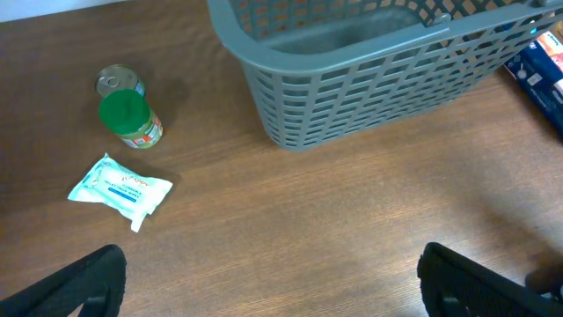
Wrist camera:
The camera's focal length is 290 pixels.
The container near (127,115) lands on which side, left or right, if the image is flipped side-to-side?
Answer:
Right
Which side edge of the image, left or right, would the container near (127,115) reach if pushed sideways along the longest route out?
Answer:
Right
